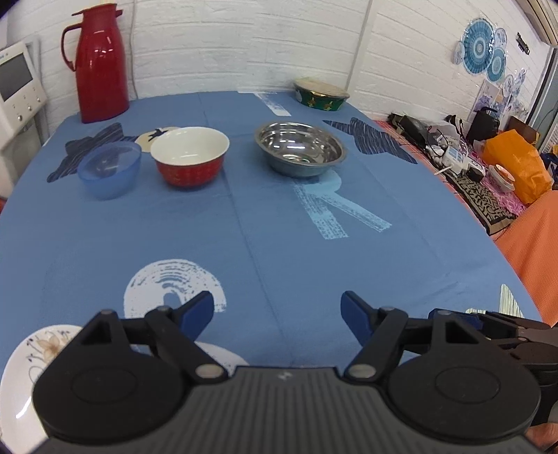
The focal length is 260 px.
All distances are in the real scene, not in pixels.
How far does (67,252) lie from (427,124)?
1.15 m

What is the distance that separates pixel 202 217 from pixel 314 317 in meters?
0.18

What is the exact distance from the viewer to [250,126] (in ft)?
1.66

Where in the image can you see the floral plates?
(31, 353)

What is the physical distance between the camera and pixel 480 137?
1.09 m

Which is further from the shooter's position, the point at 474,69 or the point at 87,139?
the point at 474,69

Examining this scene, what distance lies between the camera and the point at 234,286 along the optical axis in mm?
253

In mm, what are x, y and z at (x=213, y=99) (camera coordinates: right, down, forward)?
(-194, -347, 602)

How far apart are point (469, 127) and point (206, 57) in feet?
4.62

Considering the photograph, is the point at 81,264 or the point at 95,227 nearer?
the point at 81,264

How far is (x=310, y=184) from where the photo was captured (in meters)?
0.40

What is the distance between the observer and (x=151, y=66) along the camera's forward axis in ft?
1.72

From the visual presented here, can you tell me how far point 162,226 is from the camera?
28.8 centimetres

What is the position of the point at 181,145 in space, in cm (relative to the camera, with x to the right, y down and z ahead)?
(-15.9, -13.0, 35.4)

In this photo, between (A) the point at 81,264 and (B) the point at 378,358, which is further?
(A) the point at 81,264

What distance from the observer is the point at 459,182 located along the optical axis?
0.72 meters

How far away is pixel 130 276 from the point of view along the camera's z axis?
0.23 metres

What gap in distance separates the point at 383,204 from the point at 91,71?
26.79 inches
